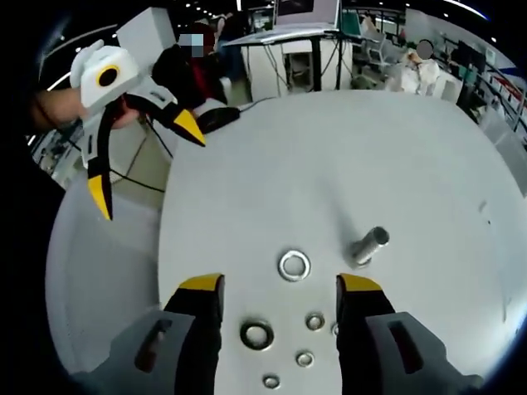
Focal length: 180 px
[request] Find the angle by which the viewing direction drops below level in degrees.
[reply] 55 deg
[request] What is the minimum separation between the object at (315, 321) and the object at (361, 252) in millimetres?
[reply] 60 mm
